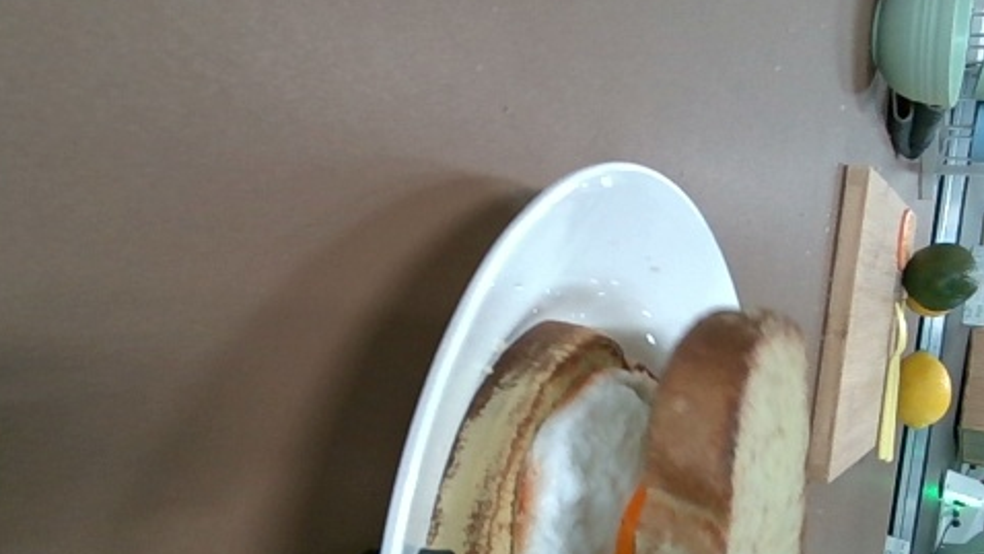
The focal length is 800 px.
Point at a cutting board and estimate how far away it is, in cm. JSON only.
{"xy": [869, 225], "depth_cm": 61.3}
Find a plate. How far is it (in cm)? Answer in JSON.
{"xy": [614, 254], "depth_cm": 21.6}
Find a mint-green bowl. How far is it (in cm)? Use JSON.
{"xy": [925, 9], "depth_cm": 58.9}
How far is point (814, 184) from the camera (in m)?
0.51
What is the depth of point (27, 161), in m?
0.11
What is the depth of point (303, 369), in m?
0.16
